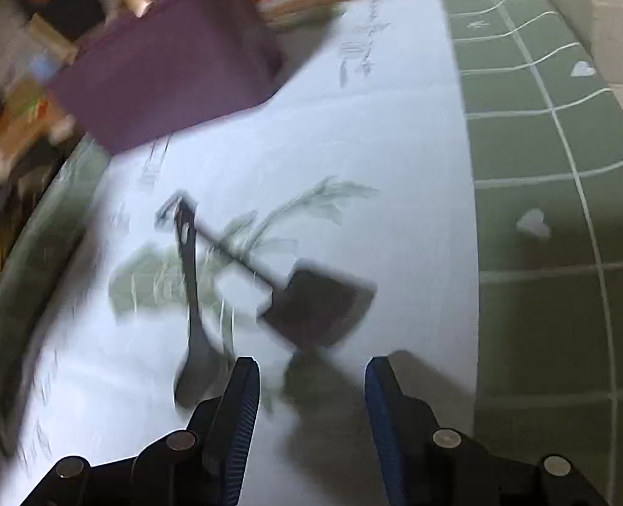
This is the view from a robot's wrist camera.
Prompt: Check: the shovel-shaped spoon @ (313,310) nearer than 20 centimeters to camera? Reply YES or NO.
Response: YES.

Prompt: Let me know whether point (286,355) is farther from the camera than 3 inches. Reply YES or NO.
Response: YES.

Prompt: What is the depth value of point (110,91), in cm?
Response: 24.6 centimeters.

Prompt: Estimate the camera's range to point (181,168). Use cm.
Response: 25.2 centimeters.

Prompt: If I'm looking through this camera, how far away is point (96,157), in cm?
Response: 32.9 centimeters.

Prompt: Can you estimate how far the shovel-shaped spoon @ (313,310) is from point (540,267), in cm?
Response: 9.1 centimeters.

